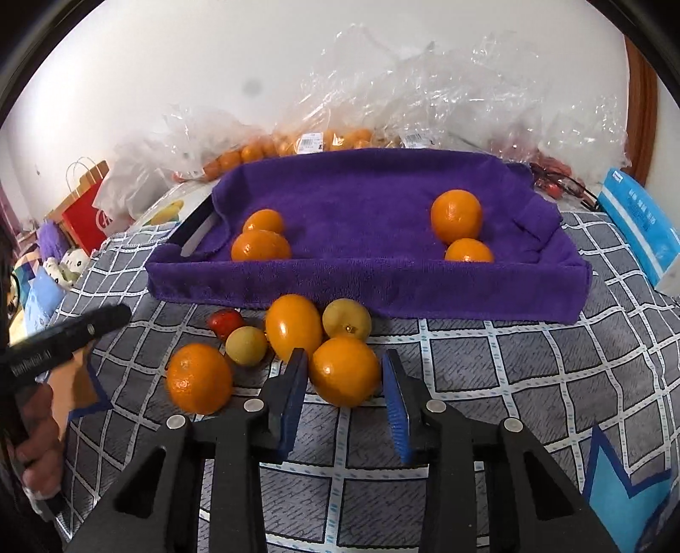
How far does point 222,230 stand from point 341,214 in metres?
0.12

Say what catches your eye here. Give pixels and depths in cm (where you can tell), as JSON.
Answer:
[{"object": "purple towel", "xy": [366, 281], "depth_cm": 14.1}, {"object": "red paper bag", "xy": [85, 209]}, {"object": "blue packet", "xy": [642, 226]}, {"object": "grey checked cloth", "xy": [510, 383], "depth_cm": 11.2}, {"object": "small red fruit", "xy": [225, 322], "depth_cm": 14.4}]

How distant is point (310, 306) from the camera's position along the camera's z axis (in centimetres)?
13.9

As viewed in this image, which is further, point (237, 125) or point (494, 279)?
point (237, 125)

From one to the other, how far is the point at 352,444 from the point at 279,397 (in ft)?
0.16

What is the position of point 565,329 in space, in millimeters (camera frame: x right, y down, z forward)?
(145, 26, 126)

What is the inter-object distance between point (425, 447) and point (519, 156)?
1.169 feet

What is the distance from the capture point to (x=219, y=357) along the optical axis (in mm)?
126

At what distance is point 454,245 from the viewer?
0.15 m

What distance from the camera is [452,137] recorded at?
0.921 feet

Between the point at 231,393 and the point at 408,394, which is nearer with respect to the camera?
the point at 408,394

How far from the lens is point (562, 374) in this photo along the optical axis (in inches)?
4.20

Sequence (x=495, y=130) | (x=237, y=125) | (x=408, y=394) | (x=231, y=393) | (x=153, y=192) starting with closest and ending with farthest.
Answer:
(x=408, y=394)
(x=231, y=393)
(x=495, y=130)
(x=237, y=125)
(x=153, y=192)

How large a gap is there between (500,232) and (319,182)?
0.20 m

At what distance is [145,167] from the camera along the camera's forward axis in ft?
1.38

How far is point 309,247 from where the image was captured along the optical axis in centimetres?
20.6

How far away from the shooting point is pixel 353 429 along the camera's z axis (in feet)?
0.36

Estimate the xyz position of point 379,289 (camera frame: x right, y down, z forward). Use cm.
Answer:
(1.9, 0.0, 14.3)
